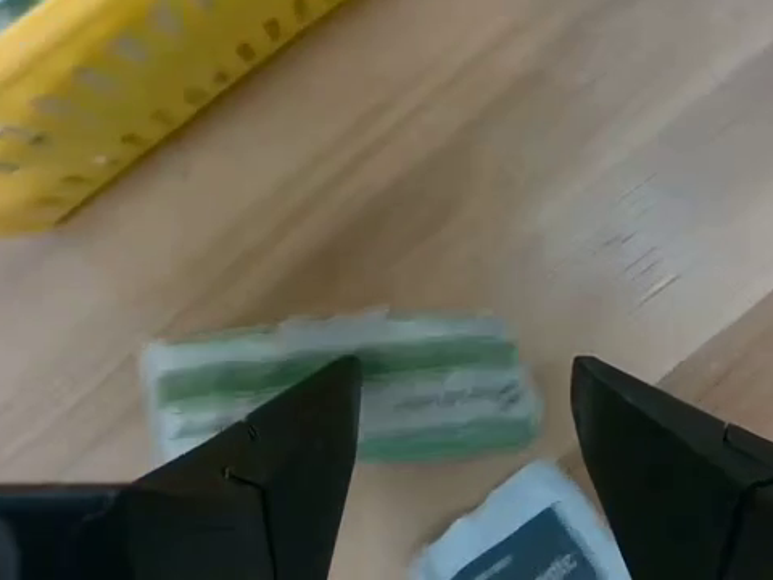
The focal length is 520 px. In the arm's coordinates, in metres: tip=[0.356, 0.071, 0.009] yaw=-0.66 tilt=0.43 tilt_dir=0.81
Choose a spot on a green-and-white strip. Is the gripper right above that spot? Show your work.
Green-and-white strip: at (432, 374)
Where the gripper would land: (465, 383)
Error right in the image ≈ -0.007 m
Error up in the image ≈ 0.002 m
Image right, in the arm's axes = (cos(yaw), sin(yaw)) = (cos(-0.66), sin(-0.66)) = (0.790, -0.613)
Image up, in the arm's axes = (-sin(yaw), cos(yaw)) = (0.613, 0.790)
Move = error right · image right + error up · image up = -0.007 · (0.790, -0.613) + 0.002 · (0.613, 0.790) = (-0.004, 0.006) m
Target = tip + move = (0.356, 0.071) + (-0.004, 0.006) = (0.352, 0.077) m
Distance to move = √((-0.004)² + 0.006²) = 0.007 m
Lined up (within 0.02 m)? 0.007 < 0.02, so yes
